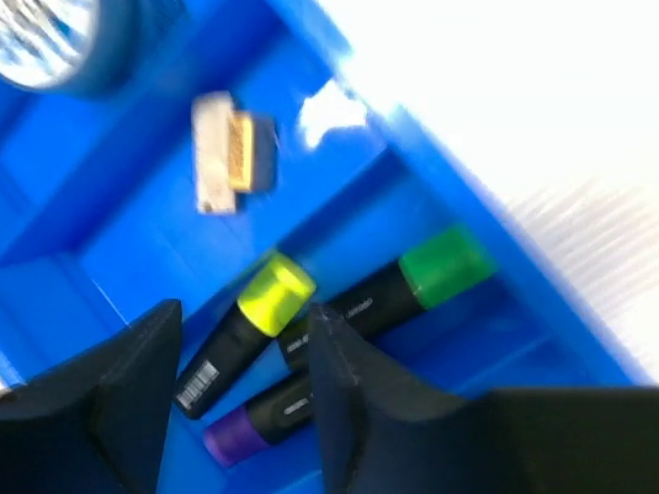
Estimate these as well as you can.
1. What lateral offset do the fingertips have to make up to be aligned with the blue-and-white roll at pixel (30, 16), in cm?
My estimate is 8.4 centimeters left.
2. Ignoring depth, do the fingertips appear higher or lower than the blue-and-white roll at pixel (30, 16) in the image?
In the image, the fingertips appear lower than the blue-and-white roll at pixel (30, 16).
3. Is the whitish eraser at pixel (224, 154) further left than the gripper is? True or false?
true
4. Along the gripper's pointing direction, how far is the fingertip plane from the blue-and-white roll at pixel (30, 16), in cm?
I'd say 10.7 centimeters.
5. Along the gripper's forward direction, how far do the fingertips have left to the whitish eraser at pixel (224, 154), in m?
Roughly 0.100 meters.
